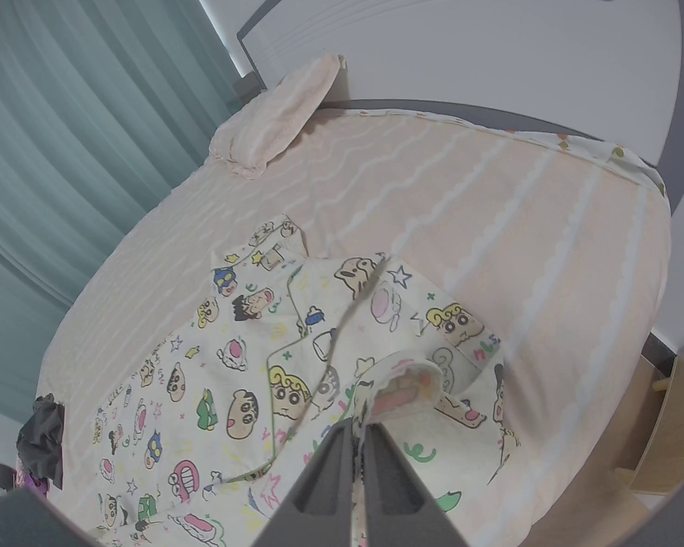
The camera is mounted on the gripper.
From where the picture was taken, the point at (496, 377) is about 14 centimetres away.
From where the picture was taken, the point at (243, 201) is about 50 centimetres away.
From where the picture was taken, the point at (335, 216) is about 34 centimetres away.
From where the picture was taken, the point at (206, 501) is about 15 centimetres away.
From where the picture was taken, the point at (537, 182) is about 26 centimetres away.
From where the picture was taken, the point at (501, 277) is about 21 centimetres away.
